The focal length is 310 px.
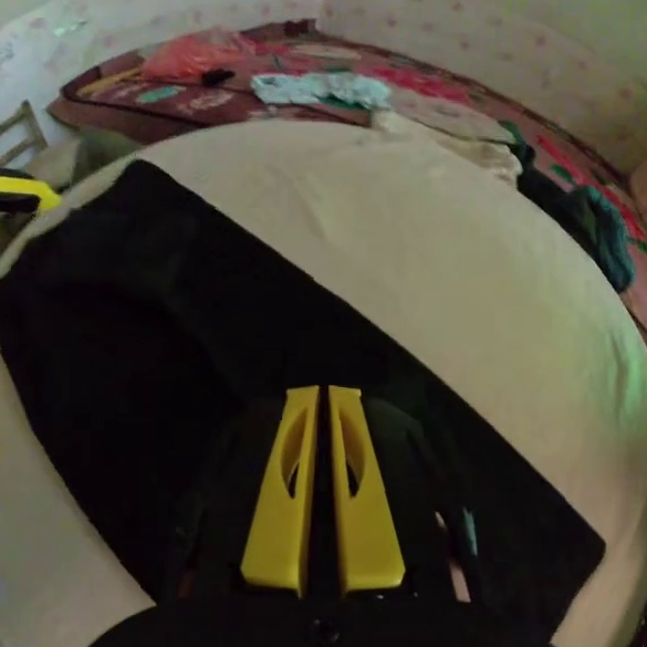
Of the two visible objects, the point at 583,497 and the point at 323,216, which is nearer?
the point at 583,497

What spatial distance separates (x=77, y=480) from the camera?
0.182 meters

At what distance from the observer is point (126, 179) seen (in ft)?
1.284

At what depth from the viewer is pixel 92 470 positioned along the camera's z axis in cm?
18.8

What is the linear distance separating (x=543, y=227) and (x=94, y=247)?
26.49 inches

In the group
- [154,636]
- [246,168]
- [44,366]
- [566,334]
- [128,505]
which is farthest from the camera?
[246,168]

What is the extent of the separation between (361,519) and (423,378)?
219 millimetres

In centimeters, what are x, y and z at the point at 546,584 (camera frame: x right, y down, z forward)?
(20.8, 21.9, 16.5)

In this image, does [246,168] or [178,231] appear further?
[246,168]

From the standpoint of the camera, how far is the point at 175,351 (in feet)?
0.829

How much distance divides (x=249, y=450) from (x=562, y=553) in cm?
31.6

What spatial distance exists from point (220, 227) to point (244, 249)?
5.0 centimetres

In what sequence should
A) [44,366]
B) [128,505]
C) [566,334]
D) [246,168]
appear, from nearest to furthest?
1. [128,505]
2. [44,366]
3. [566,334]
4. [246,168]

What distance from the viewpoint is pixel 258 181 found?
1.382ft

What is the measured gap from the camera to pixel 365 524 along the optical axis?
0.060 meters

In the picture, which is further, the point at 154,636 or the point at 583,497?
the point at 583,497

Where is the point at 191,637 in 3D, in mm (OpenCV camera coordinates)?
(-23, 52, 31)

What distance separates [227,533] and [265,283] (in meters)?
0.264

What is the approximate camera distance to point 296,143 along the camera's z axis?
0.501 meters

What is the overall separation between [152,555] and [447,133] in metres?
1.082

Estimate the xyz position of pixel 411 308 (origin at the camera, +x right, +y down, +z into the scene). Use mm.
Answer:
(92, -18, 318)

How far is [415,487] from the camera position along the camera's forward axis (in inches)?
2.75

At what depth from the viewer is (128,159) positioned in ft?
1.516
